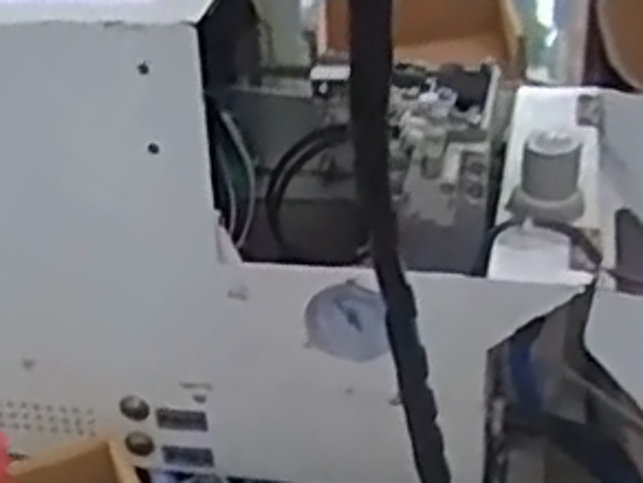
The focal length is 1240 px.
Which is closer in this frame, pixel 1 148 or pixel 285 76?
pixel 1 148

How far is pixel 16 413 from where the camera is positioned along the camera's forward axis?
26.83 inches

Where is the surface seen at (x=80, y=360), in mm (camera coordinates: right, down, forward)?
(-129, 63, 654)

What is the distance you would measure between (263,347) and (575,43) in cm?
79.8

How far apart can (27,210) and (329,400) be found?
182mm

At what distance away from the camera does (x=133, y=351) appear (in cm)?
64.6

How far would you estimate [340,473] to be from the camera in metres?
0.668

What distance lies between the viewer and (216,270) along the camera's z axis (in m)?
0.608

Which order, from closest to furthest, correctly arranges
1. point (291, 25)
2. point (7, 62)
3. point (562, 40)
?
1. point (7, 62)
2. point (291, 25)
3. point (562, 40)

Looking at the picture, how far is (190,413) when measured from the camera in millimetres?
659

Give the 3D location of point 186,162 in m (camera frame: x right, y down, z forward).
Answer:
(-0.063, -0.037, 0.578)

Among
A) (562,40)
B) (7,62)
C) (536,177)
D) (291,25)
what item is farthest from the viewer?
(562,40)

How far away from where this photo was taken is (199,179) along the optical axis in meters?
0.581

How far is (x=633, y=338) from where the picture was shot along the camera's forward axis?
0.588 meters

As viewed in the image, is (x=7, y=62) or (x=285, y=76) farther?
(x=285, y=76)

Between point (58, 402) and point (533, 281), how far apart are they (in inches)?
10.41

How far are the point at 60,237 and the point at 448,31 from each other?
2.083 ft

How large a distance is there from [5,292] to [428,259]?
0.218m

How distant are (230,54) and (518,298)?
0.199 metres

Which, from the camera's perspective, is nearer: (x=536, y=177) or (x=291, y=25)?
(x=536, y=177)

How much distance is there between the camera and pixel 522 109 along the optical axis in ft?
2.413

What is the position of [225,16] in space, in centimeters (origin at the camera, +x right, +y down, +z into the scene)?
(-5.0, -11.6, 65.1)

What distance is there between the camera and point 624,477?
69.4 centimetres
